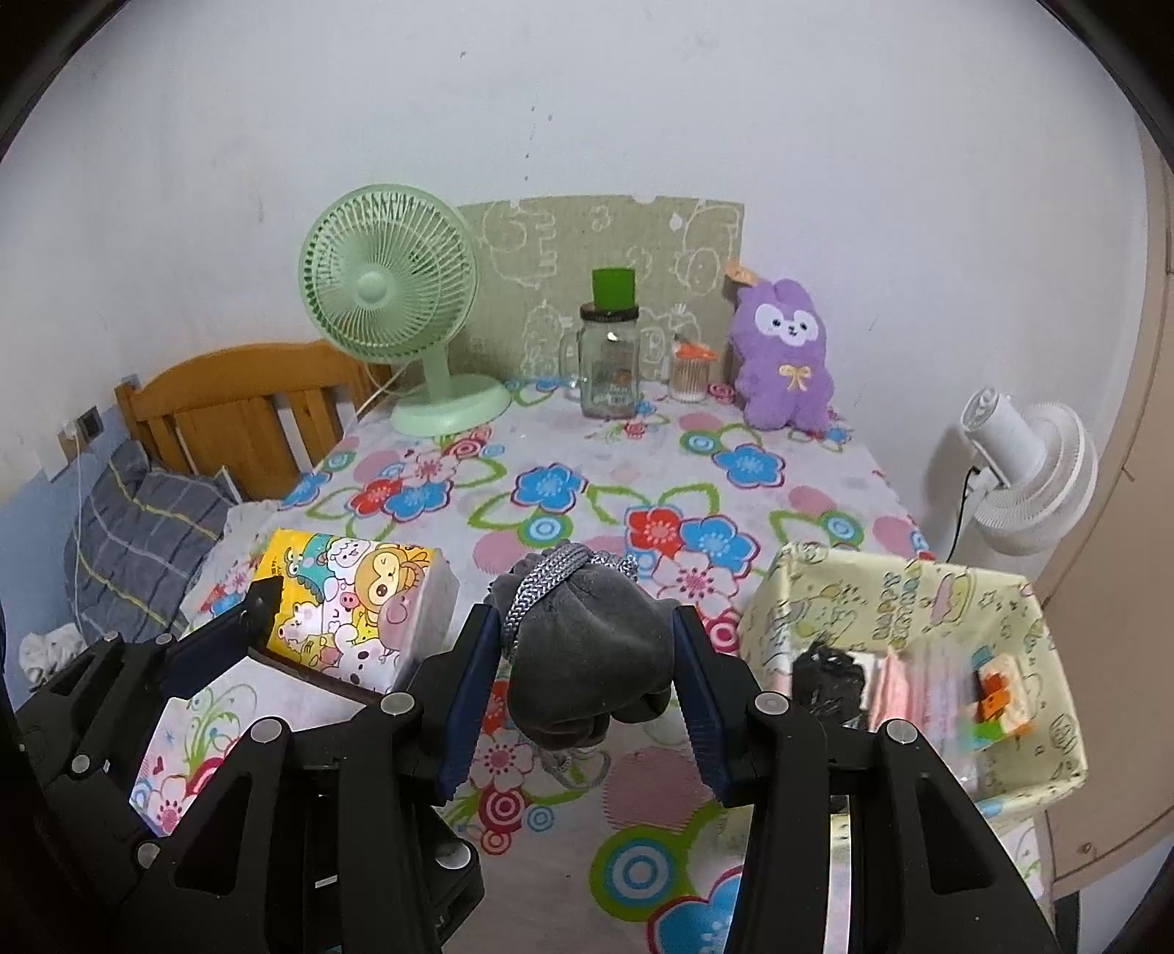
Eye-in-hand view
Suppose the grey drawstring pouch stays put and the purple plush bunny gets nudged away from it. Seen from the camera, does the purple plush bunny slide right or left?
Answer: Right.
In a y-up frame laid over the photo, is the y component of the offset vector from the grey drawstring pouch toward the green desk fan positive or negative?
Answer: Positive.
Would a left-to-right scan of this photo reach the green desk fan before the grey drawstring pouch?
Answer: Yes.
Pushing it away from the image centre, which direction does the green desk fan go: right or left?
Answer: Left.
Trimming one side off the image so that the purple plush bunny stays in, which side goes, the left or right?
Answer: Left.
